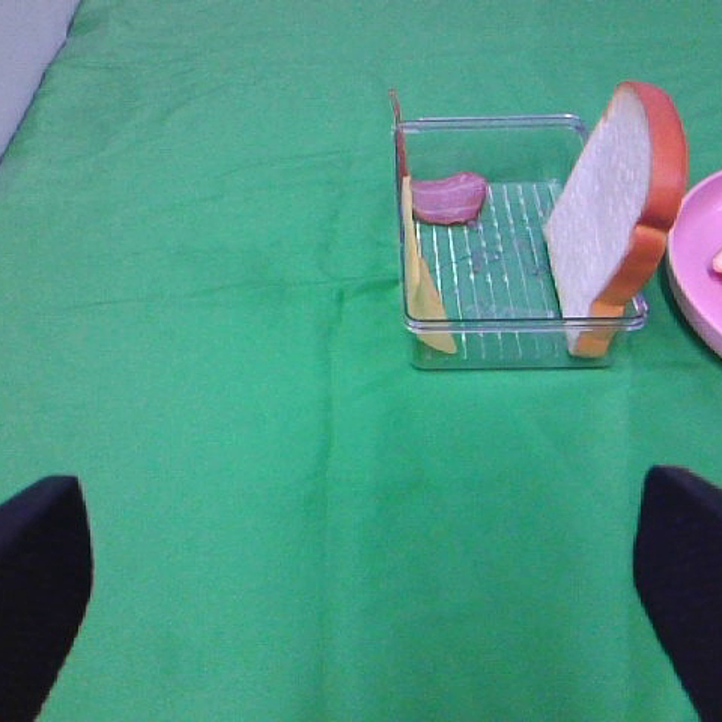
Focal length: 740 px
By how much should the gripper move forward to bring its tips level with the bread slice seen at (615, 209)?
A) 14.4 cm B) 29.0 cm
Answer: B) 29.0 cm
Where does the bread slice seen at (615, 209) sit, left or right, with respect to the gripper?
A) right B) left
Answer: A) right
